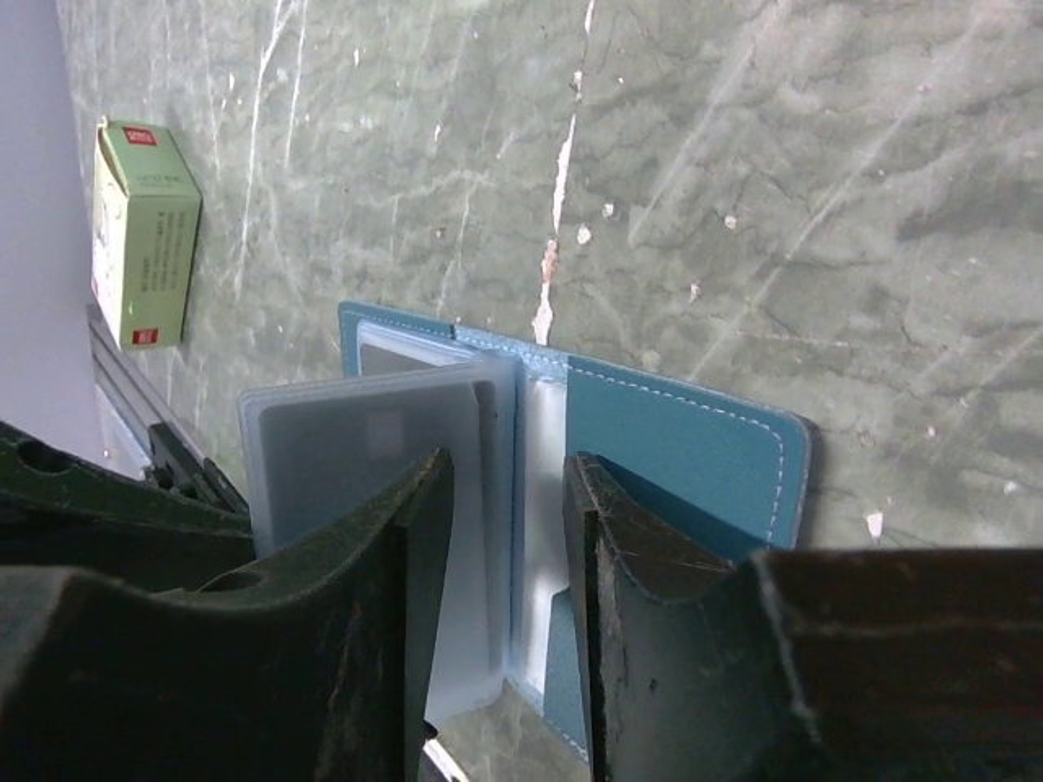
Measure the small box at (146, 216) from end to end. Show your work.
True size ≈ 12.1 cm
Endpoints: (144, 348), (148, 126)
Size in the image = sqrt((148 - 144)^2 + (348 - 126)^2) = 222 px
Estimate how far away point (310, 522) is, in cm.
13.8
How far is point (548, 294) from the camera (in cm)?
15.4
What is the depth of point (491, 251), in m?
0.17
